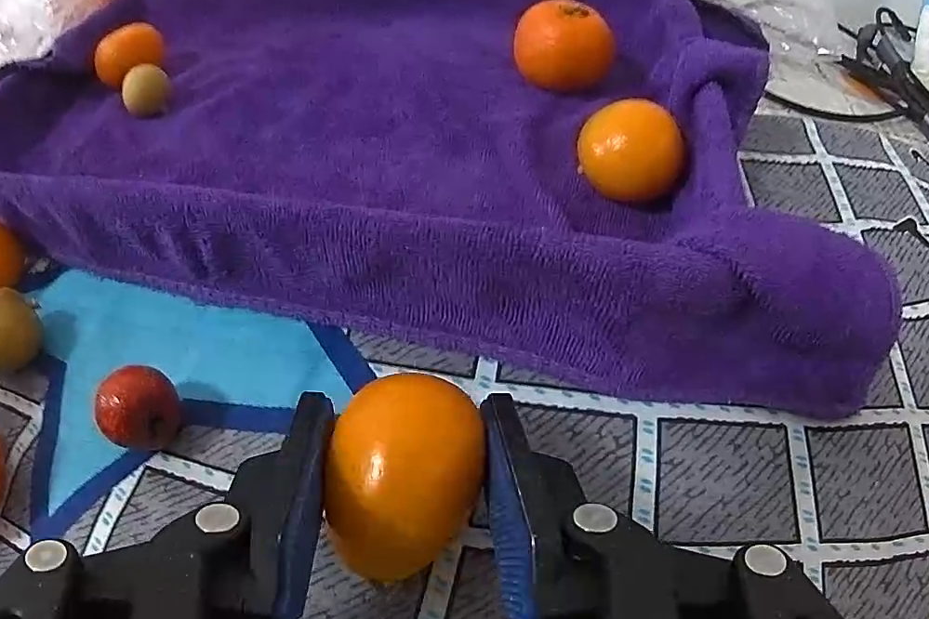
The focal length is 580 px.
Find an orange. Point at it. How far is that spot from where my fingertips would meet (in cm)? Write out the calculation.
Where the fingertips would meet: at (410, 423), depth ≈ 12.9 cm
Orange: at (406, 452), depth ≈ 9.4 cm
Forward = object depth - fingertip depth = 9.4 - 12.9 = -3.5 cm
Right of the fingertips ≈ -0.1 cm
Down from the fingertips ≈ -0.5 cm
Straight-line distance = √(forward² + right² + down²) = √((-3.5)² + (-0.1)² + (-0.5)²) = 3.5 cm
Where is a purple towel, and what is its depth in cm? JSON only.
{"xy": [355, 158], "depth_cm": 20.8}
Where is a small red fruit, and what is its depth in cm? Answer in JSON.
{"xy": [139, 410], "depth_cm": 13.0}
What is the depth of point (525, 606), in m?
0.066
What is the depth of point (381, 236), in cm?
13.5
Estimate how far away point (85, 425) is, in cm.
14.4
